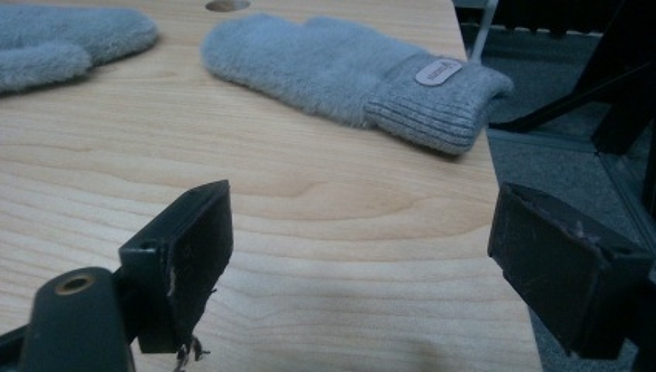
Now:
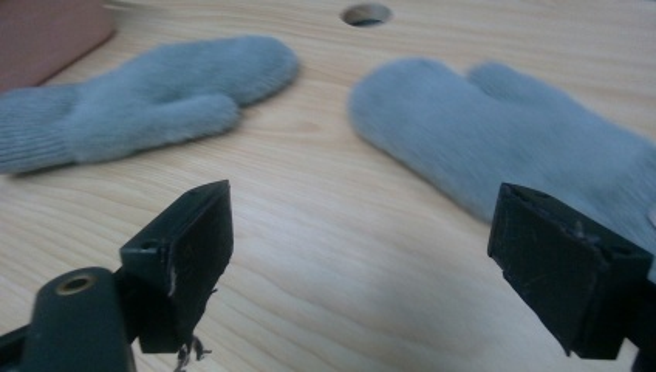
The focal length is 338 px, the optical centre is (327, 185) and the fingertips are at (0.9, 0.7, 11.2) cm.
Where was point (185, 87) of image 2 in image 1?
[28, 39]
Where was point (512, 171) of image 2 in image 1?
[326, 65]
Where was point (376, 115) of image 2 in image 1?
[221, 47]
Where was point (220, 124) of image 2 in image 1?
[69, 68]
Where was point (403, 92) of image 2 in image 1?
[244, 30]
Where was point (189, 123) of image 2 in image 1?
[31, 65]
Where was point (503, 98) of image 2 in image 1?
[327, 31]
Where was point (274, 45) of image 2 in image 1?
[132, 12]
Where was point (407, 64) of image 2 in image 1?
[250, 16]
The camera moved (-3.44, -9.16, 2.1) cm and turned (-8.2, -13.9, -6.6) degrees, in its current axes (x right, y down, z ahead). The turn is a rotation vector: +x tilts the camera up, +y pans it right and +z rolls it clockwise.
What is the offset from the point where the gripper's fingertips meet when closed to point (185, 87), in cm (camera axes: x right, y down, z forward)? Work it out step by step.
In image 1: (28, 39)
Lens distortion: small
Corrected for the turn = (28, 39) rotated by (8.2, 13.9, 6.6) degrees = (153, -20)
Disparity in y = -20 - 87 = -107 px
Pixels from centre = -20 - 185 = -205 px
Depth = (focal length * move down - pixels from centre * move ahead) / disparity = (338 * (-9.16) - (-205) * 2.1) / (-107) = (-3096.08 - (-430.5)) / (-107) = -2665.58 / (-107) = 24.9 cm
Right of the camera = (x - centre x) * depth / focal length = (185 - 327) * 24.9 / 338 = -10.5 cm
Down from the camera = (y - centre y) * depth / focal length = (87 - 185) * 24.9 / 338 = -7.2 cm
From the fingertips = (right, down, depth) - fingertips = (-10.5, -7.2, 24.9) - (0.9, 0.7, 11.2) = (-11.4, -7.9, 13.7) cm
Between the fingers? no
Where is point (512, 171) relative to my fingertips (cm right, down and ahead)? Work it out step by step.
In image 1: (326, 65)
Lens distortion: small
Corrected for the turn = (326, 65) rotated by (8.2, 13.9, 6.6) degrees = (431, 7)
Disparity in y = 7 - 171 = -164 px
Pixels from centre = 7 - 185 = -178 px
Depth = (focal length * move down - pixels from centre * move ahead) / disparity = (338 * (-9.16) - (-178) * 2.1) / (-164) = (-3096.08 - (-373.8)) / (-164) = -2722.28 / (-164) = 16.6 cm
Right of the camera = (x - centre x) * depth / focal length = (512 - 327) * 16.6 / 338 = 9.1 cm
Down from the camera = (y - centre y) * depth / focal length = (171 - 185) * 16.6 / 338 = -0.7 cm
From the fingertips = (right, down, depth) - fingertips = (9.1, -0.7, 16.6) - (0.9, 0.7, 11.2) = (8.2, -1.4, 5.4) cm
Between the fingers? no
